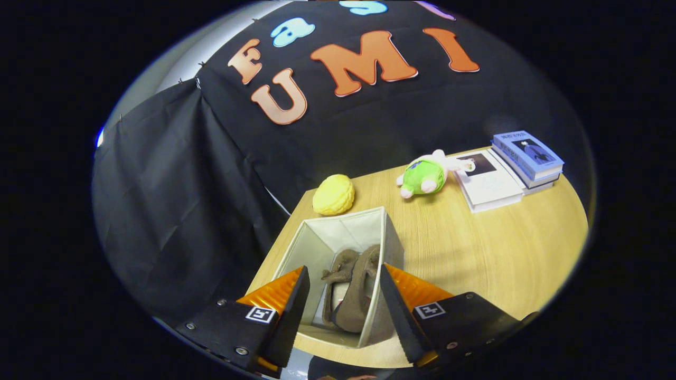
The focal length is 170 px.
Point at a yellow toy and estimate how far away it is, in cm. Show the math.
Pixel: (334, 196)
Endpoints: (314, 194), (354, 194)
Span in the image = 354 - 314 = 40 px
Actual span: about 14.7 cm
Distance from the camera = focal length * actual span / span in the image = 170 * 14.7 / 40 = 62.5 cm
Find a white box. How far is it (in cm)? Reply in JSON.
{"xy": [360, 230], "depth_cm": 34.2}
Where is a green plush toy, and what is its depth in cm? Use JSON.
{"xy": [421, 180], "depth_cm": 42.1}
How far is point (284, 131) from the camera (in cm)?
80.8
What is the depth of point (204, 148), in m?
0.728
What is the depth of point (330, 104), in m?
0.655
